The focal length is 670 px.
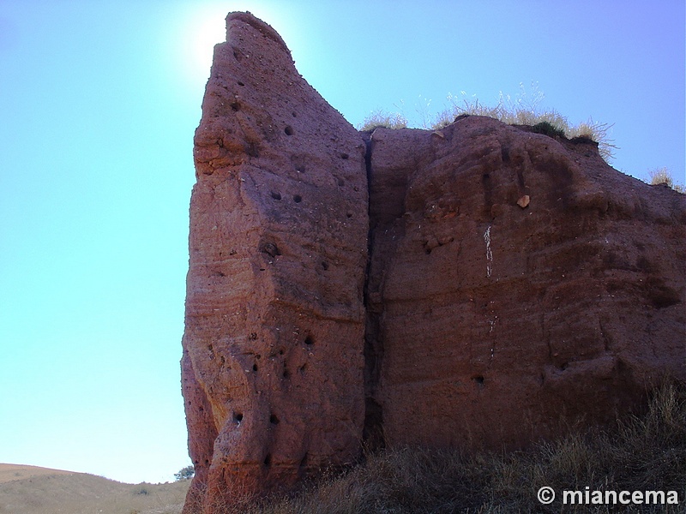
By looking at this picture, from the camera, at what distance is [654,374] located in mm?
6613

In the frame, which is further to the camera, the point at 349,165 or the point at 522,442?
the point at 349,165

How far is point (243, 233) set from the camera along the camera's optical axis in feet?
24.9

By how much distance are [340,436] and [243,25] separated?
557 centimetres

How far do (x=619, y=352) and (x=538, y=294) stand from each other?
1.17m

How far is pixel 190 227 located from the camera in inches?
316

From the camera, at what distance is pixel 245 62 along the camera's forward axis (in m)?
8.84

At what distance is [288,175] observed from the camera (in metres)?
8.38

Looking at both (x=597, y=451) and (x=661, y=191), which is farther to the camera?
(x=661, y=191)

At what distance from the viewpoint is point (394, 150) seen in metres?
9.62

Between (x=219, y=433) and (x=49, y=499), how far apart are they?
52.4 feet

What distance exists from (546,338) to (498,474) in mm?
1757

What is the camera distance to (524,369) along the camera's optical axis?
735 cm

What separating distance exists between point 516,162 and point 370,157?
220 cm

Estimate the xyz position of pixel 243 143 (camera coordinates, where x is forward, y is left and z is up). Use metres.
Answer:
(8.10, 1.20, 1.37)

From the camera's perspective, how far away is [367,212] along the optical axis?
8992 mm

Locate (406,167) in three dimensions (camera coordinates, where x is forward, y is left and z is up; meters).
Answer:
(9.44, -0.90, 1.26)

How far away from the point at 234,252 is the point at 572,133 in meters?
5.19

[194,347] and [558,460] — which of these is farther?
[194,347]

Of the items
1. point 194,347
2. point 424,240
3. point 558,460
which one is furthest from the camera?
point 424,240

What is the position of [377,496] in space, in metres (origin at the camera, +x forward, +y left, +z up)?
(6.32, -0.33, -2.26)

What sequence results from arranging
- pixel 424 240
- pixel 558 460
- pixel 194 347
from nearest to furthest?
pixel 558 460, pixel 194 347, pixel 424 240

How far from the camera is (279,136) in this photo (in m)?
8.63
